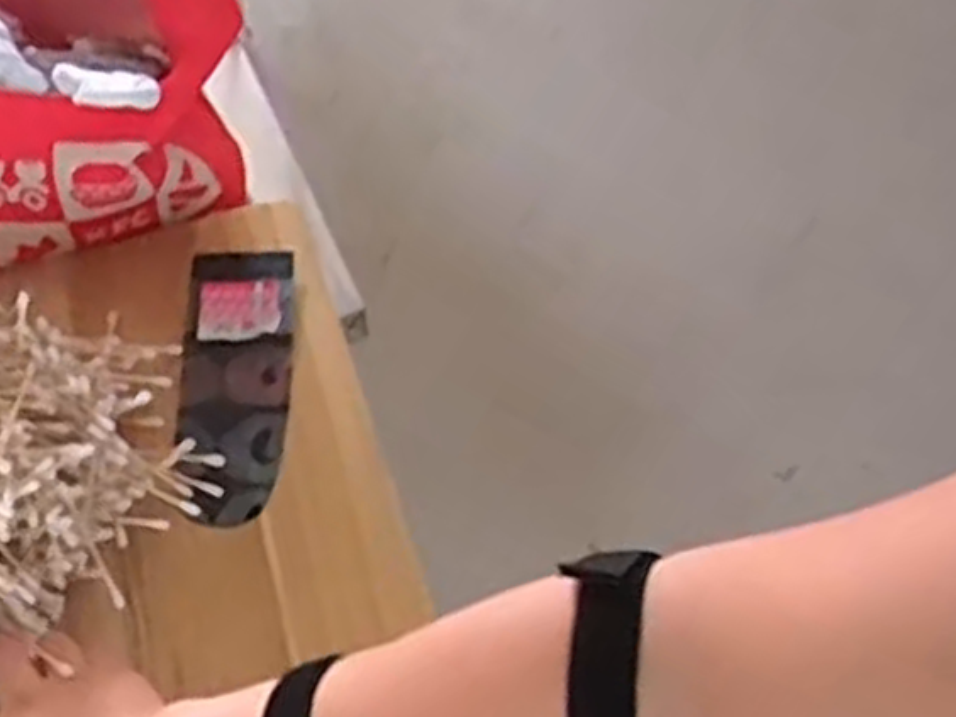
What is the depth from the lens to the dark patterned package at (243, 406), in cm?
65.6
